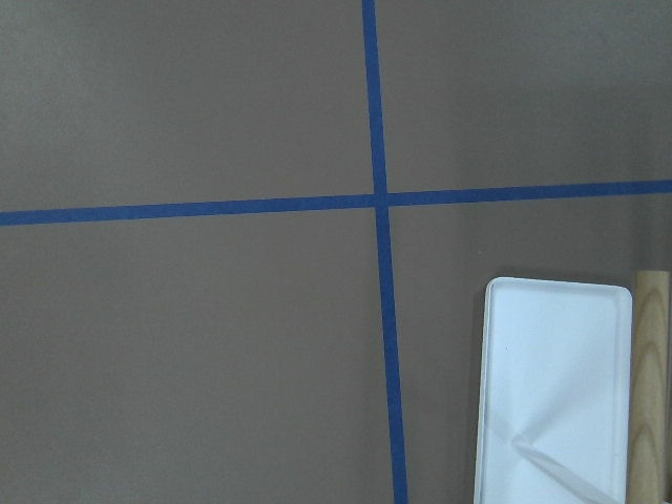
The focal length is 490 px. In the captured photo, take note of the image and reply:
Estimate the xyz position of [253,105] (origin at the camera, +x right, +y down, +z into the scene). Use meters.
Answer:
(-0.062, -0.112, 0.367)

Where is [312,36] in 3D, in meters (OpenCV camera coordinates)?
(-0.019, -0.167, 0.373)

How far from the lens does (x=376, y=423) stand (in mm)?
351

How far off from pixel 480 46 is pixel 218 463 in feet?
1.20

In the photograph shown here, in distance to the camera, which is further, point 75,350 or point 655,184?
point 655,184

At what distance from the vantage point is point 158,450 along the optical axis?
0.34 meters

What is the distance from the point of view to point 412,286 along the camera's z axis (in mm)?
360

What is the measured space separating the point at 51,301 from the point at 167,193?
0.370ft

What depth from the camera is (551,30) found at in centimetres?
37.9

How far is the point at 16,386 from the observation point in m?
0.34

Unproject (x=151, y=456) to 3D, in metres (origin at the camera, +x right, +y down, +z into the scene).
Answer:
(-0.131, 0.142, 0.345)

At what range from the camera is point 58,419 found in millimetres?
344

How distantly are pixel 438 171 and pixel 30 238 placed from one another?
30.3cm

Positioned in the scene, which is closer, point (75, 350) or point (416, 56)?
point (75, 350)

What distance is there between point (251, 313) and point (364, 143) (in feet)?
0.50

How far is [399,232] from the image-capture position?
36.3cm

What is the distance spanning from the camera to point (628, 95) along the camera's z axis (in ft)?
1.24

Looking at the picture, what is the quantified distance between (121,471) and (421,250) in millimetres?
266

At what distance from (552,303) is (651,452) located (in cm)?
14.8

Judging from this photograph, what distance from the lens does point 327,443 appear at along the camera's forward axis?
349 mm
